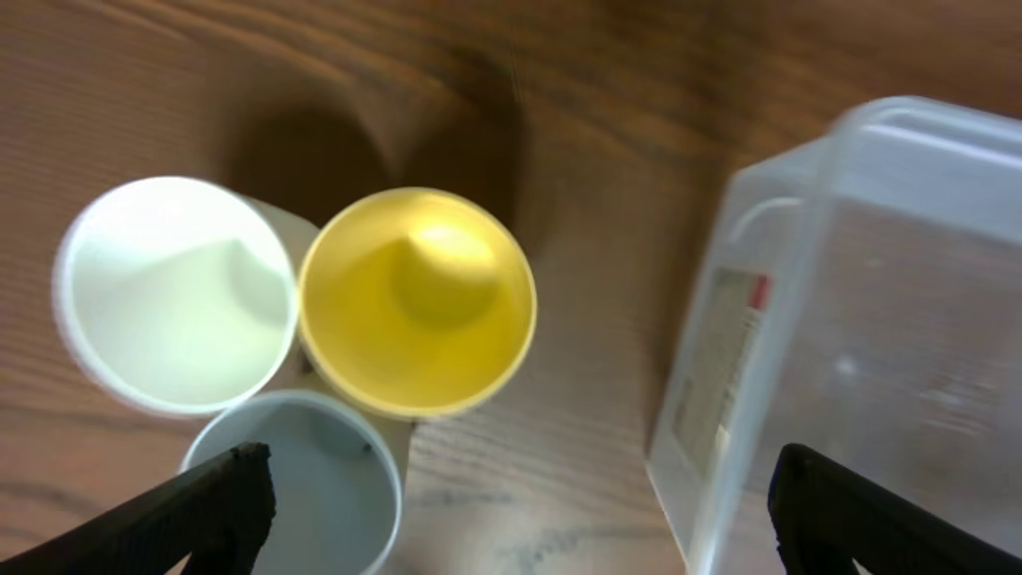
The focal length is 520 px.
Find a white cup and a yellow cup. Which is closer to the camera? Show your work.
White cup: at (179, 256), depth ~ 19.6 cm
Yellow cup: at (417, 288), depth ~ 24.5 cm
Comparison: 19.6 < 24.5
Closer: white cup
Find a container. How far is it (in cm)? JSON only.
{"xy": [850, 348], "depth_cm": 25.9}
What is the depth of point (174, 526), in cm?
7.0
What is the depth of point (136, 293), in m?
0.183
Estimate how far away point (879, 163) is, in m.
0.247
